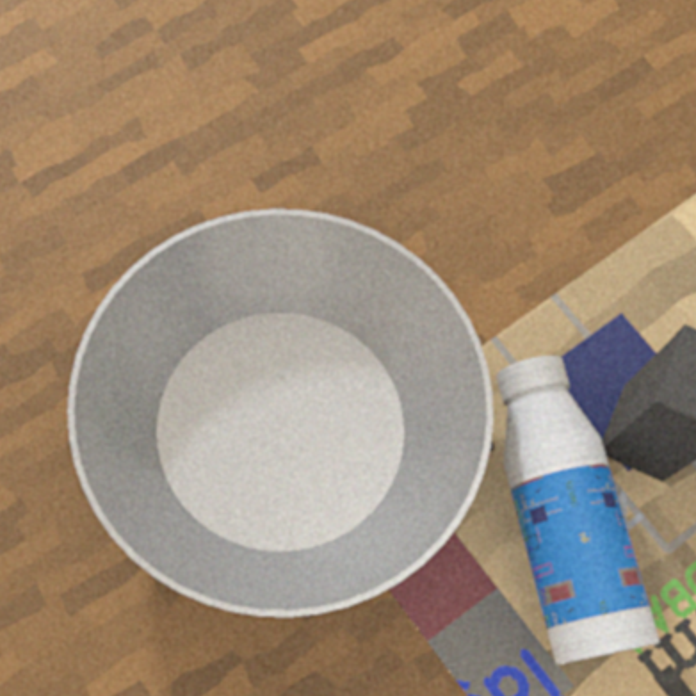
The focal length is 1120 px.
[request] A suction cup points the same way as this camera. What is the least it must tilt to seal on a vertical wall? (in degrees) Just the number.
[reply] 70
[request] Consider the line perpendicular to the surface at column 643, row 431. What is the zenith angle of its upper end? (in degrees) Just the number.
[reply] 90
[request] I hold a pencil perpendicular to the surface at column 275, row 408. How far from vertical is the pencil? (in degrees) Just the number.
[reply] 0
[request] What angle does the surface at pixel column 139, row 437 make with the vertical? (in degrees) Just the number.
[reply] 38
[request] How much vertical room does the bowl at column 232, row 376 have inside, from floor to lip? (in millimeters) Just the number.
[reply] 41
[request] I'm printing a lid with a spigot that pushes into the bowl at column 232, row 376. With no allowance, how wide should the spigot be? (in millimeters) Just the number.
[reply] 173
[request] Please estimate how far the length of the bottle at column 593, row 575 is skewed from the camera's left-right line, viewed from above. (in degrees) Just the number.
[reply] 78
